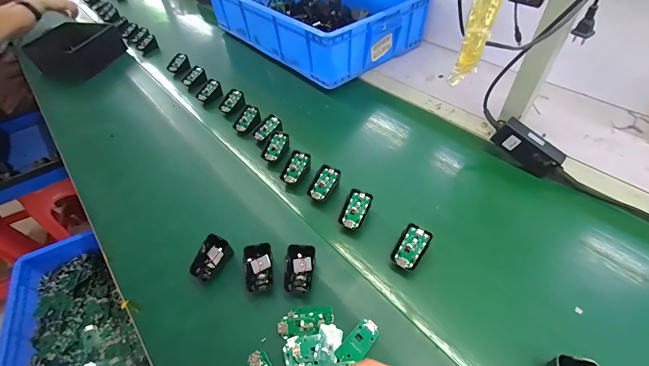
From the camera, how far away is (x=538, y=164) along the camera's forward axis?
1.798ft

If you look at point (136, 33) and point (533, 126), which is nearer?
point (533, 126)

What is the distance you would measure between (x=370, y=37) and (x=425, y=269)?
1.888ft

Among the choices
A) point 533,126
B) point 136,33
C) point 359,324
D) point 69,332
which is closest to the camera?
point 359,324

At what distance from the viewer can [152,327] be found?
17.63 inches

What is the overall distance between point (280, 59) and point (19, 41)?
1.125m

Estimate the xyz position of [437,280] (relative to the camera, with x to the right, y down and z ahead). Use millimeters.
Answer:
(183, 157, 489)

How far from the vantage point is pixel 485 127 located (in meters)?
0.660

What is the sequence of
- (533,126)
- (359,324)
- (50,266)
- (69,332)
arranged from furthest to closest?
(50,266) > (69,332) > (533,126) > (359,324)

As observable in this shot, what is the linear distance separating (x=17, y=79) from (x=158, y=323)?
52.48 inches

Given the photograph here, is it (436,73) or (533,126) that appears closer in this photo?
(533,126)

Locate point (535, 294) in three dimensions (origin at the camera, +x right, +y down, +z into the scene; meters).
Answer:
(0.347, 0.183, 0.499)

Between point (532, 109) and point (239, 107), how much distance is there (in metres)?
0.677

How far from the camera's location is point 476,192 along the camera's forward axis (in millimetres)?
612

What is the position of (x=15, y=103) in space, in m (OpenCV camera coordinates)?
(-1.240, -0.319, 1.216)

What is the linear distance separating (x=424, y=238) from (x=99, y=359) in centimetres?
78.3

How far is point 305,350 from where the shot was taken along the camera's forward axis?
1.286 ft

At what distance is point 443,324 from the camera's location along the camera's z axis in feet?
1.405

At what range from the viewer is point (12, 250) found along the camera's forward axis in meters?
1.121

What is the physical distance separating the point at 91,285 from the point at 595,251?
1165 millimetres

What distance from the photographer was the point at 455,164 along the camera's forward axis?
0.650 meters

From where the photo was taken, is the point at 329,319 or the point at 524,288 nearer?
the point at 329,319

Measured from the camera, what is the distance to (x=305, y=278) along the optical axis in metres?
0.453
